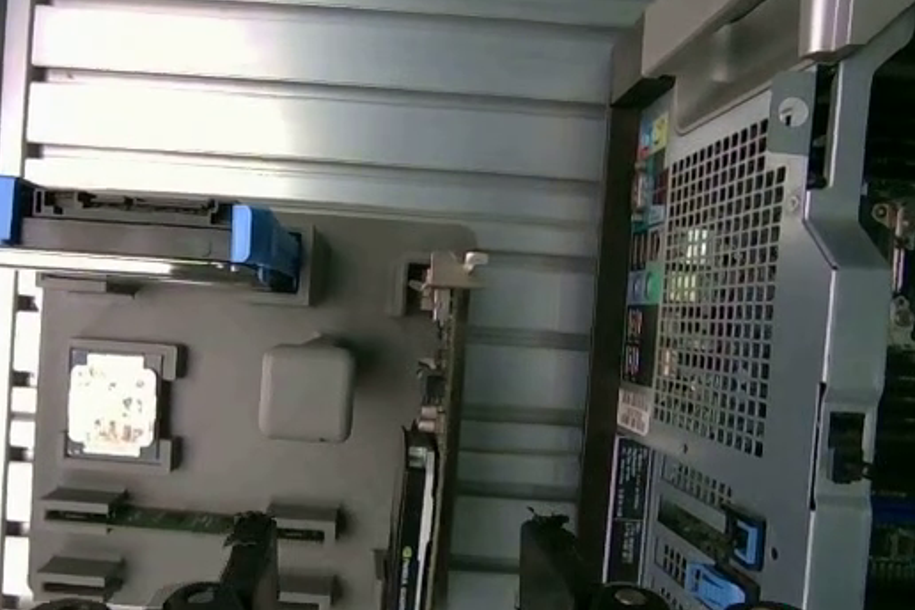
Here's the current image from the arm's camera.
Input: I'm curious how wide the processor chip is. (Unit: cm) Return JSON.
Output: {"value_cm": 4.4}
